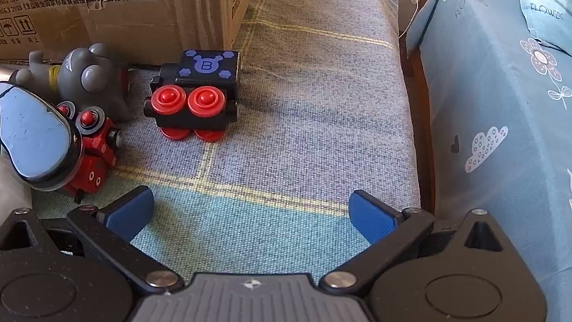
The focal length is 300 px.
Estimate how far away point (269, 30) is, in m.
0.241
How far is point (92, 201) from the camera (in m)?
0.146
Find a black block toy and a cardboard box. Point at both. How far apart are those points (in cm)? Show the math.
Black block toy: at (195, 92), depth ≈ 15.8 cm
Cardboard box: at (168, 1), depth ≈ 15.8 cm
Offset in the image plane ≈ 5.6 cm
Depth offset = 15.8 - 15.8 = 0.0 cm
Distance = sqrt(offset in the image plane^2 + depth offset^2) = sqrt(5.6^2 + 0.0^2) = 5.6 cm
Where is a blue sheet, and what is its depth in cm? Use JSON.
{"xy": [509, 100], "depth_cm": 39.8}
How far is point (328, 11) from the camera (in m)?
0.266
